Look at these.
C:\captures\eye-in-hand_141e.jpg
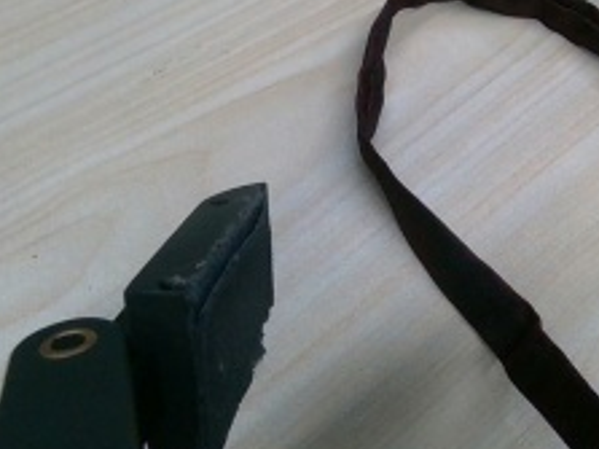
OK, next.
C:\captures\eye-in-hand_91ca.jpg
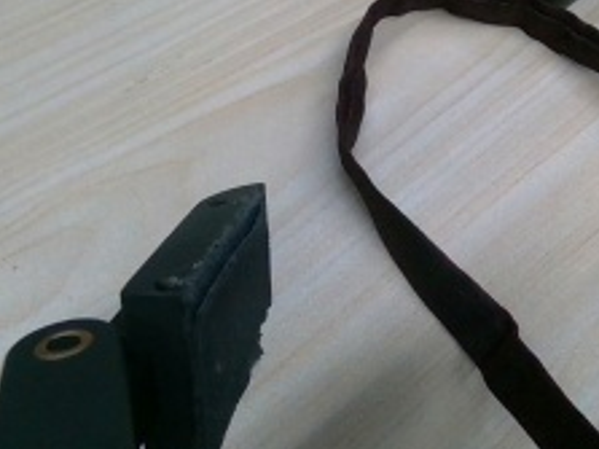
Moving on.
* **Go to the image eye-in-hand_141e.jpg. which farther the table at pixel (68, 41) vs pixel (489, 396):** the table at pixel (68, 41)
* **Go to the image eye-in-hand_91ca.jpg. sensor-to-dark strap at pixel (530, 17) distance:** 17.8 cm
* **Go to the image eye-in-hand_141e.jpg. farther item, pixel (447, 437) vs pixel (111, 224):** pixel (111, 224)
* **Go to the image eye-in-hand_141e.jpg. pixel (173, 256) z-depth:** 7.8 cm
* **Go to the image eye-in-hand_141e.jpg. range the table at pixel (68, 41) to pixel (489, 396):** 16.0 cm
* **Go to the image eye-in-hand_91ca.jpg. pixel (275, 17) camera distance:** 19.0 cm
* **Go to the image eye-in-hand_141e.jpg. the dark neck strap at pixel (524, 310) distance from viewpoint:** 13.8 cm
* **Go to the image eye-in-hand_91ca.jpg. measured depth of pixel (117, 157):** 17.3 cm
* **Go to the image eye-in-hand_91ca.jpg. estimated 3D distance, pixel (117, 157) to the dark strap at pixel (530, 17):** 13.4 cm
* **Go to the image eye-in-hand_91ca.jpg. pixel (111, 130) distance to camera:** 17.6 cm
